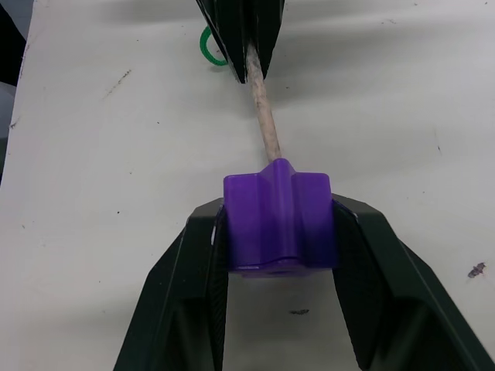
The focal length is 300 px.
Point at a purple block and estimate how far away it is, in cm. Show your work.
Pixel: (277, 206)
Edges: (227, 221), (332, 213)
Size in the image = √((332 - 227)² + (221 - 213)²) = 105 px
Physical size ≈ 2.9 cm
Distance from the camera = focal length · physical size / size in the image = 300 · 2.9 / 105 = 8.3 cm
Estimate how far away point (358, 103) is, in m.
0.12
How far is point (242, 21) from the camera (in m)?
0.10
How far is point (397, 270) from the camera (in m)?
0.06
